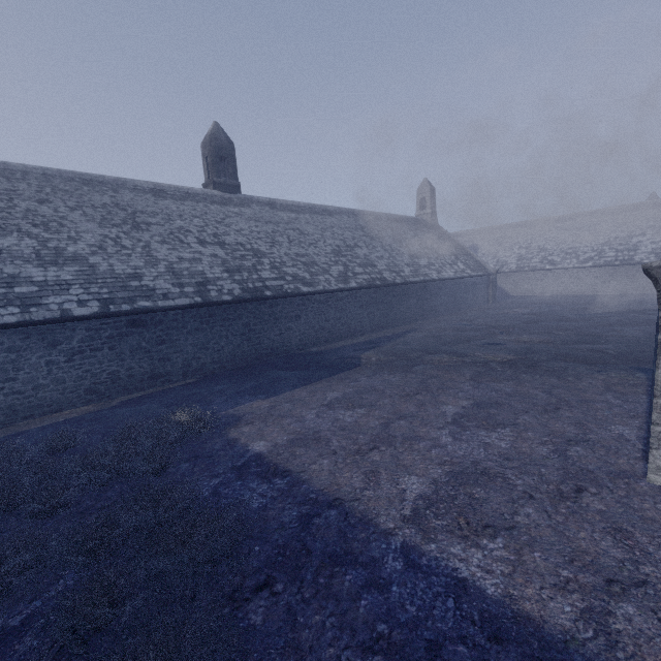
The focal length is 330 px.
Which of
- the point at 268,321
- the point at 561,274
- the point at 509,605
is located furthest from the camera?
the point at 561,274

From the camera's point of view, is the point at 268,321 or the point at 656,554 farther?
the point at 268,321

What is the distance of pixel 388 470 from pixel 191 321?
977cm

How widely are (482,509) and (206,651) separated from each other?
376cm

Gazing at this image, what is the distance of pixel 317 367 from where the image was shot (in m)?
13.2

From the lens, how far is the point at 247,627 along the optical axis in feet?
11.0

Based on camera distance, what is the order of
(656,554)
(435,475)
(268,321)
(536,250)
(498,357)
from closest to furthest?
(656,554), (435,475), (498,357), (268,321), (536,250)

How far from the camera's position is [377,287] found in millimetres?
20047

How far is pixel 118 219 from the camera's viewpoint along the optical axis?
1413 cm

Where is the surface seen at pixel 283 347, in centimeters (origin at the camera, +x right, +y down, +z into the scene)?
(-224, 81, 1574)

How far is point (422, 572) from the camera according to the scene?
381cm

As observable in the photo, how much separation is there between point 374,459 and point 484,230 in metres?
47.8

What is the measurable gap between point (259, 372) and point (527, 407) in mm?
9104

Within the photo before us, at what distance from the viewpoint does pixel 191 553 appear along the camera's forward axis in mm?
3977

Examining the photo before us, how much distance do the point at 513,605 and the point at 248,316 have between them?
41.8 feet

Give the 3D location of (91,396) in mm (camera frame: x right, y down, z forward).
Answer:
(-7715, 2116, 10664)

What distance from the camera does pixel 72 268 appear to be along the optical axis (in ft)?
37.1

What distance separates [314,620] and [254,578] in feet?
2.95

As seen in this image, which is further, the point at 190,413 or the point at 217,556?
the point at 190,413

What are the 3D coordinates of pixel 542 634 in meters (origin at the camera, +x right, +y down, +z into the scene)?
(1.98, 2.83, 3.08)

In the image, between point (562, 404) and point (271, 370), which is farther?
point (271, 370)

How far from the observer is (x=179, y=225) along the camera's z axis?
15.8m

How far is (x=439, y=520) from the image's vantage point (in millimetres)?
4598
